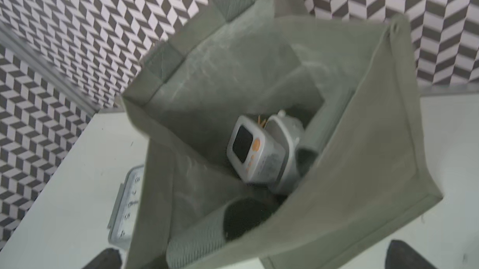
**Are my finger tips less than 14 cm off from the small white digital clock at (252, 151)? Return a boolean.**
false

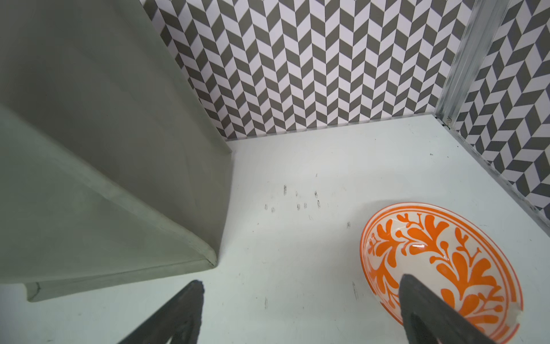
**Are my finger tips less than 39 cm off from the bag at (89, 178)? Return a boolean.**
true

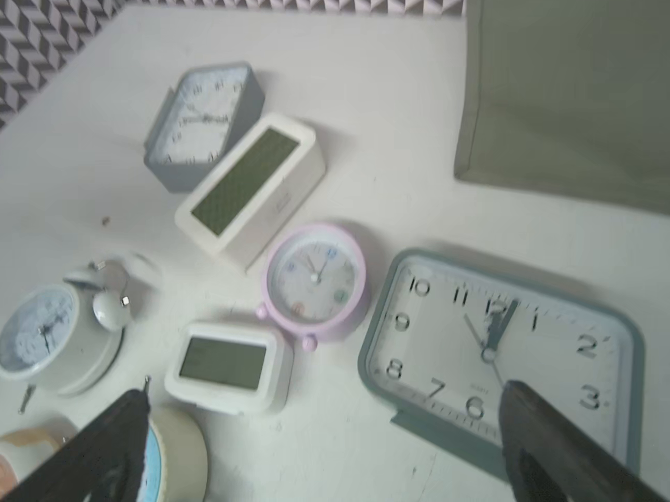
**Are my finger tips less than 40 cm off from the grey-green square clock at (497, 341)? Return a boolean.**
true

